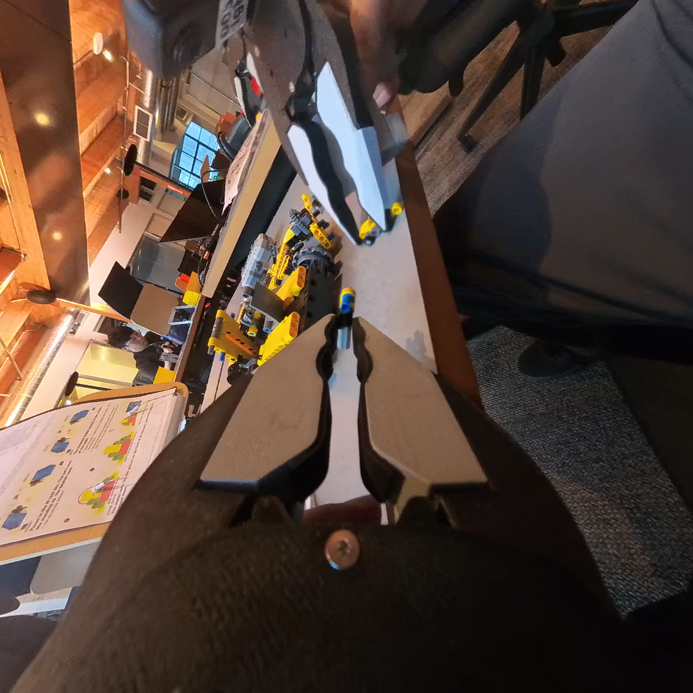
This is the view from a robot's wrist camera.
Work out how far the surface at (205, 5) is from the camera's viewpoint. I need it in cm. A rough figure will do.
15 centimetres

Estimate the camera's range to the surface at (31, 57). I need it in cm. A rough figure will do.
294 centimetres

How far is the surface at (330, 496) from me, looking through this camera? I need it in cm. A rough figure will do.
19 centimetres

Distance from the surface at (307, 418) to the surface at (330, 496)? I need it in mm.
131 millimetres

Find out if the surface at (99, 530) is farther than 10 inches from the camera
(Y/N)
Y

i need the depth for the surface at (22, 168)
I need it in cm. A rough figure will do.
369 centimetres

